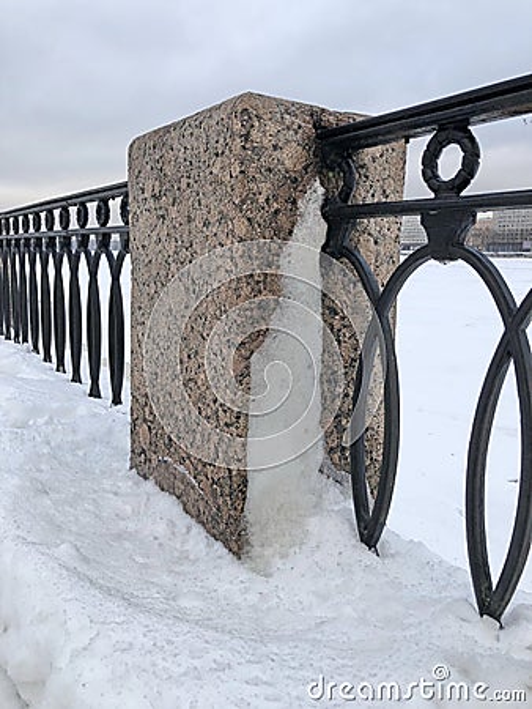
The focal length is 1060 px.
Is the breadth of the ring-shaped iron ornament at (x=463, y=169) smaller than 0.05 m? Answer yes or no. Answer: No.
How far away does the metal baluster at (x=117, y=312) sit from the point where this was shot? Answer: Approximately 3.68 m.
How big is the metal baluster at (x=117, y=312) along its longest side? Answer: Approximately 0.72 m.
